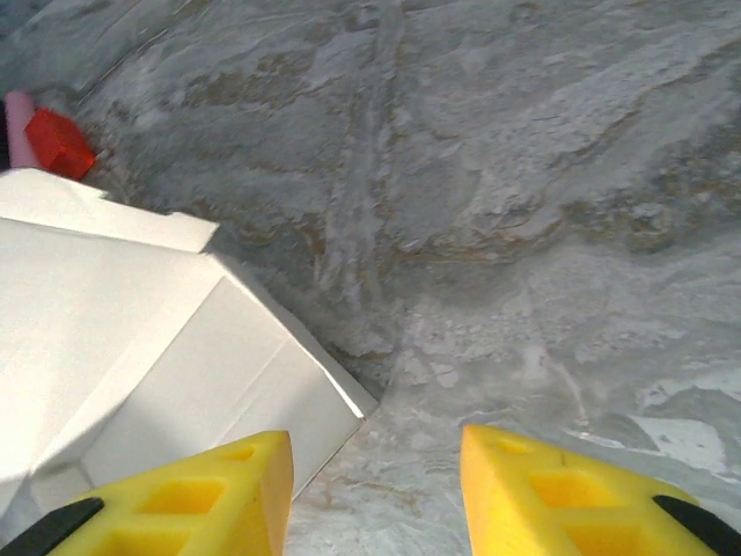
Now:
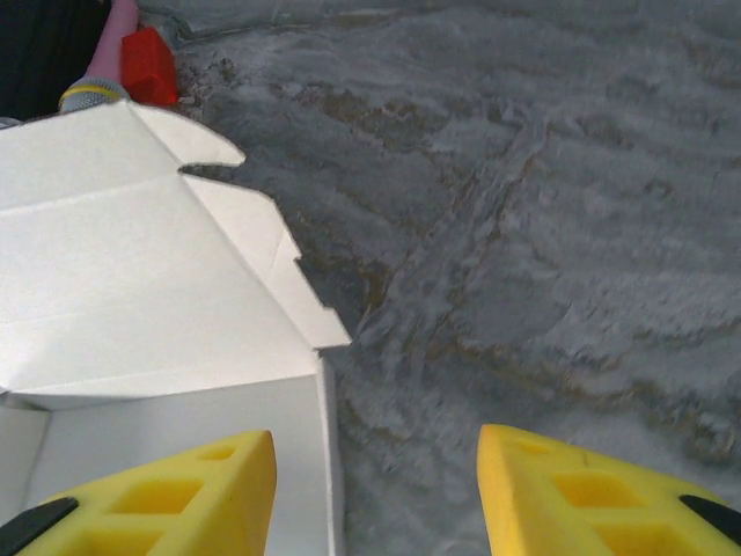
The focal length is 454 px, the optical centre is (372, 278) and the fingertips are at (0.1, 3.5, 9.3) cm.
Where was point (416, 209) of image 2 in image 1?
[320, 149]
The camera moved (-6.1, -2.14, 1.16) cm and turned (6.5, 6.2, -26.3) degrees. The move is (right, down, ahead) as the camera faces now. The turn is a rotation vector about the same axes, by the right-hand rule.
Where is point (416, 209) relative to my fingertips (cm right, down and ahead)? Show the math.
Same point in image 1: (320, 149)
Lens distortion: small
With the camera's turn undone = (320, 149) rotated by (-6.5, -6.2, 26.3) degrees = (324, 180)
Disparity in x = 324 - 416 = -92 px
Pixels from centre = 324 - 372 = -48 px
Depth = (focal length × move right - pixels from centre × move ahead) / disparity = (454 × (-6.1) - (-48) × 1.16) / (-92) = (-2769.4 - (-55.68)) / (-92) = -2713.72 / (-92) = 29.5 cm
Right of the camera = (x - centre x) × depth / focal length = (416 - 372) × 29.5 / 454 = 2.9 cm
Down from the camera = (y - centre y) × depth / focal length = (209 - 278) × 29.5 / 454 = -4.5 cm
Offset = (right, down, depth) - fingertips = (2.9, -4.5, 29.5) - (0.1, 3.5, 9.3) = (2.8, -8.0, 20.2) cm
Between the fingers? no
